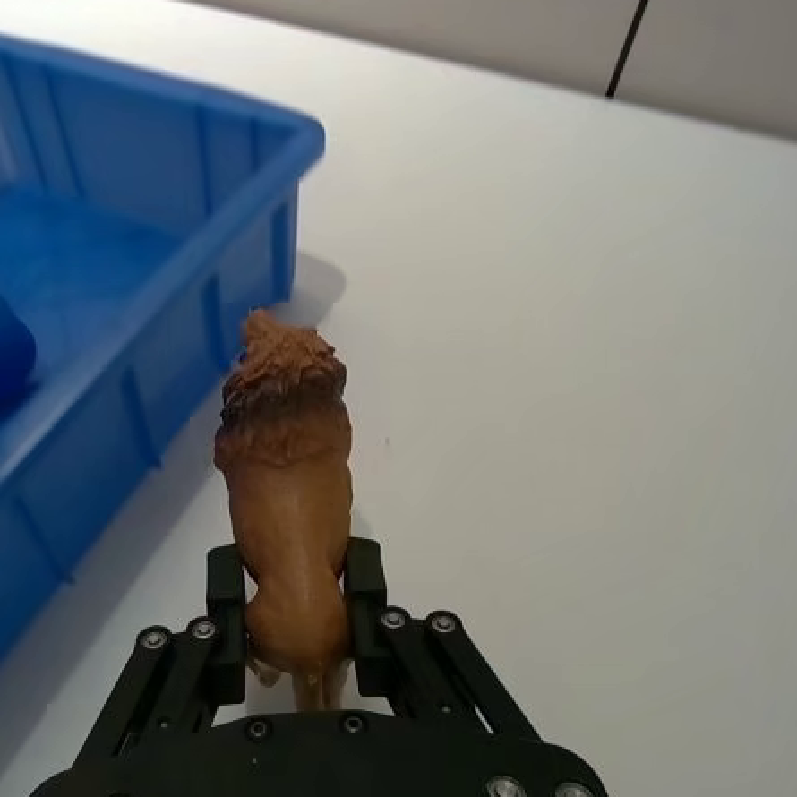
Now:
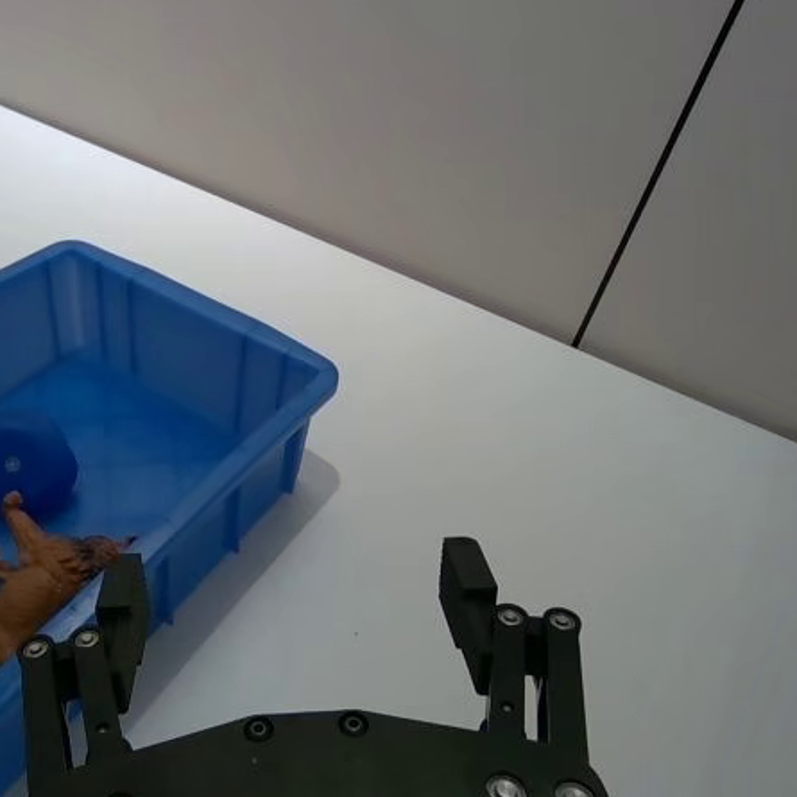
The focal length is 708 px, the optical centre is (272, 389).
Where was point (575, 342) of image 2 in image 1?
[610, 92]
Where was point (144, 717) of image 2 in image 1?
[141, 577]
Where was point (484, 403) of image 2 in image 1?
[508, 174]
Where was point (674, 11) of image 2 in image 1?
out of view
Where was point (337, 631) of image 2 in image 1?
[366, 447]
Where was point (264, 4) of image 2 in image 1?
out of view
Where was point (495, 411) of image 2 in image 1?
[522, 179]
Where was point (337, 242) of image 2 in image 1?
[308, 27]
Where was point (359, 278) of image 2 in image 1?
[338, 60]
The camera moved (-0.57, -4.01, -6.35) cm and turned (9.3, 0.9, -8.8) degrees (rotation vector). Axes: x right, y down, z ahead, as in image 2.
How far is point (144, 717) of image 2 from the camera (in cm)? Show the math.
Match in image 1: (141, 577)
Lens distortion: small
Without the rotation = (141, 577) rotated by (-9.3, -0.9, 8.8) degrees = (84, 682)
Shift in x = 84 - 144 = -60 px
Pixels from centre = 84 - 272 = -188 px
Depth = (focal length × move right - pixels from centre × move ahead) / shift = (708 × (-0.57) - (-188) × (-6.35)) / (-60) = (-403.56 - 1193.8) / (-60) = -1597.36 / (-60) = 26.6 cm
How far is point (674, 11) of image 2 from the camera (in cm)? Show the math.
Match in image 1: out of view, so can't triangulate
Depth by eye ≈ 37.3 cm
